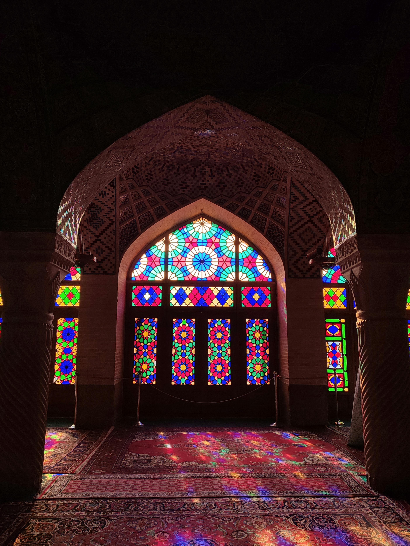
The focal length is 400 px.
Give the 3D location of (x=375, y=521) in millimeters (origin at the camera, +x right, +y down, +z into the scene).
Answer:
(1744, 2545, 4062)

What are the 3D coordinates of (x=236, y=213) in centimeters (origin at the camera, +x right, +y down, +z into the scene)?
(72, -137, 907)

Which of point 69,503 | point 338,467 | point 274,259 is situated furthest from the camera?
point 274,259

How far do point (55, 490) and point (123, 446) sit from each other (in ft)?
7.15

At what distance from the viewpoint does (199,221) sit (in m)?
9.98

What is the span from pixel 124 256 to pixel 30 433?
4.86 m

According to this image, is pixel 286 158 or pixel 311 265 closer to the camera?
pixel 286 158

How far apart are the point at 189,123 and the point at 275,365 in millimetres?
6154

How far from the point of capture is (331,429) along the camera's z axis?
8156 millimetres

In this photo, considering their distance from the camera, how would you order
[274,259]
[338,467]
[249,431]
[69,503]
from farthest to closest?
[274,259], [249,431], [338,467], [69,503]

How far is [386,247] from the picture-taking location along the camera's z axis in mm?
5199

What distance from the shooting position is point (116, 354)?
8.66 meters

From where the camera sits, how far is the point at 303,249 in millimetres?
9016

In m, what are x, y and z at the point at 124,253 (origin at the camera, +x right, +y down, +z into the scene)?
(-1.82, -0.43, 8.95)

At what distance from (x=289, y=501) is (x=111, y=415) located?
15.5 ft

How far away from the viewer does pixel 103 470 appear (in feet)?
18.3

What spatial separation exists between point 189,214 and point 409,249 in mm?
5586

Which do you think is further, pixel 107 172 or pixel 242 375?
pixel 242 375

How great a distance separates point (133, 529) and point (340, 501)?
233 centimetres

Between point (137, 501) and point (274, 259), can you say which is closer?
point (137, 501)

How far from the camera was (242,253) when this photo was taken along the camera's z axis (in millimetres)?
10000

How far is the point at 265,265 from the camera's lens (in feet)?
32.7

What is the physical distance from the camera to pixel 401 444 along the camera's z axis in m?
4.75
